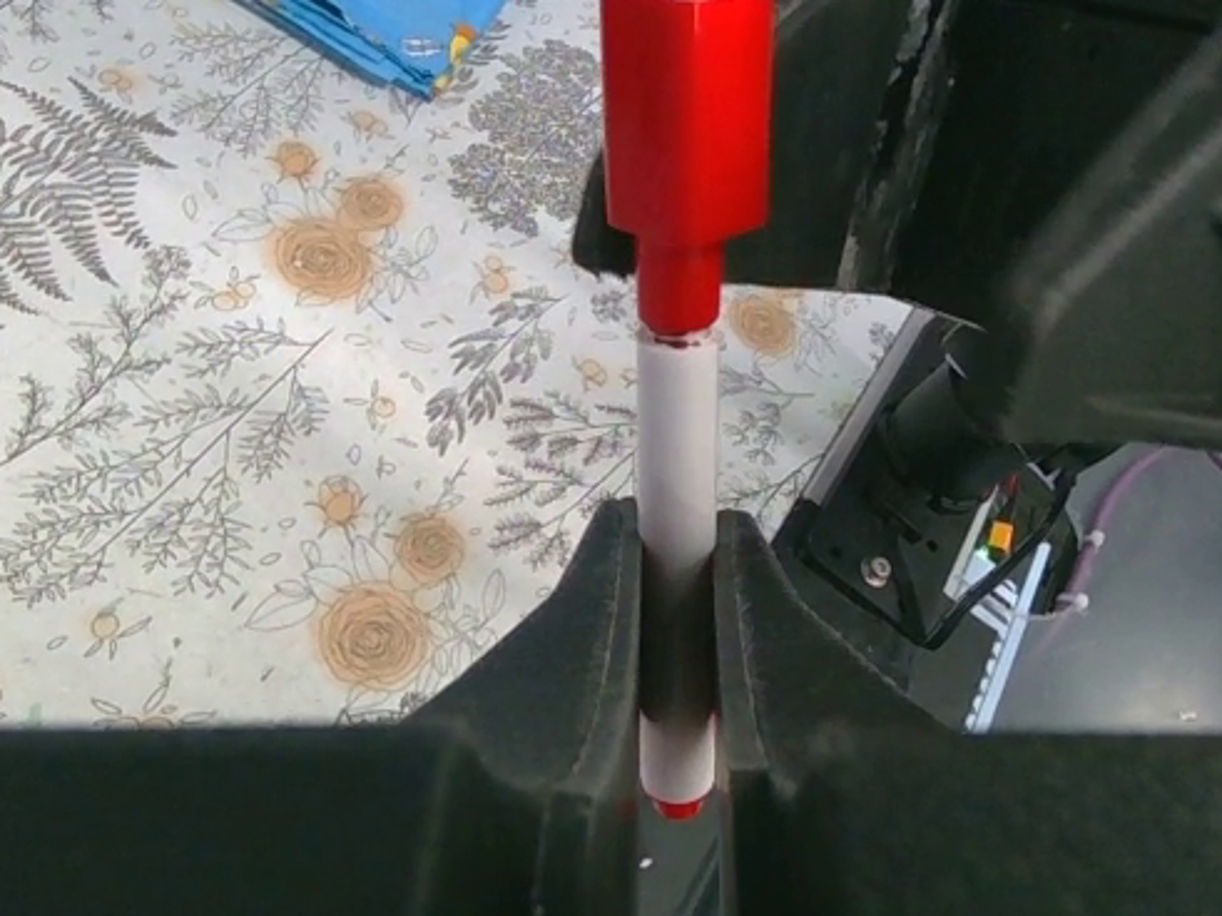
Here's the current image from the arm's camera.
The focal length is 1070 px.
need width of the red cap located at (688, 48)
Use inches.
0.6 in.
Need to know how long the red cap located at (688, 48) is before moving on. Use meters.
0.032 m.
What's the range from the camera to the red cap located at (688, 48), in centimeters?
9.6 cm.
